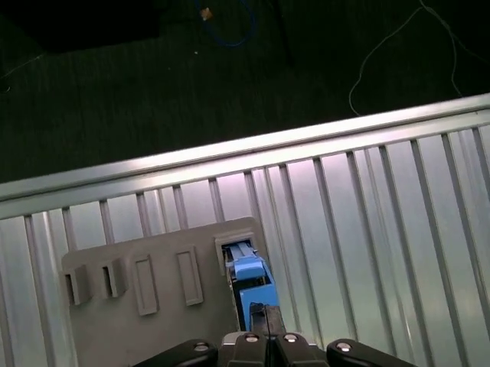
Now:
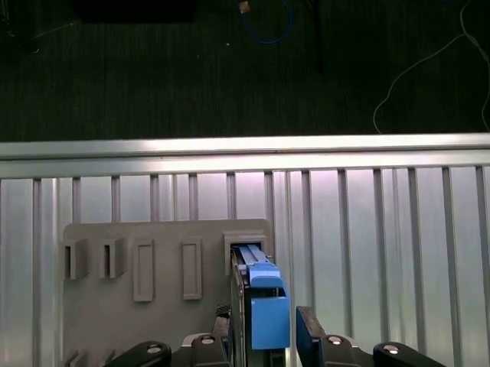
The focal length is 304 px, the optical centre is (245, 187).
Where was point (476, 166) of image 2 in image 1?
[441, 134]
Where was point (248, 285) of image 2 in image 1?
[235, 279]
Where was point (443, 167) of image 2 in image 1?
[411, 140]
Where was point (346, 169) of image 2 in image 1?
[320, 157]
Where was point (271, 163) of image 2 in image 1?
[249, 162]
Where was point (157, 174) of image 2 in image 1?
[142, 191]
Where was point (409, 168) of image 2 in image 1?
[379, 146]
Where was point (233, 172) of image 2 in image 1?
[215, 177]
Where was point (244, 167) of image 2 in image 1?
[224, 171]
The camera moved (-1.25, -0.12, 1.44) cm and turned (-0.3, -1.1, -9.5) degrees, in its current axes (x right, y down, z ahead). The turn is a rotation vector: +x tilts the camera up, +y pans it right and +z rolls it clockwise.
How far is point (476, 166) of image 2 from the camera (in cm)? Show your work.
Match in image 1: (441, 134)
Lens distortion: small
Without the rotation = (441, 134) rotated by (0.3, 1.1, 9.5) degrees = (456, 166)
Disparity in x = 456 - 476 = -20 px
Pixels from centre = 456 - 245 = 211 px
Depth = (focal length * move right - pixels from centre * move ahead) / disparity = (304 * (-1.25) - 211 * 1.44) / (-20) = (-380 - 303.84) / (-20) = -683.84 / (-20) = 34.2 cm
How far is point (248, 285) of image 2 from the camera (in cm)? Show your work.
Match in image 1: (235, 279)
Lens distortion: small
Without the rotation = (235, 279) rotated by (0.3, 1.1, 9.5) degrees = (226, 275)
Disparity in x = 226 - 248 = -22 px
Pixels from centre = 226 - 245 = -19 px
Depth = (focal length * move right - pixels from centre * move ahead) / disparity = (304 * (-1.25) - (-19) * 1.44) / (-22) = (-380 - (-27.36)) / (-22) = -352.64 / (-22) = 16.0 cm
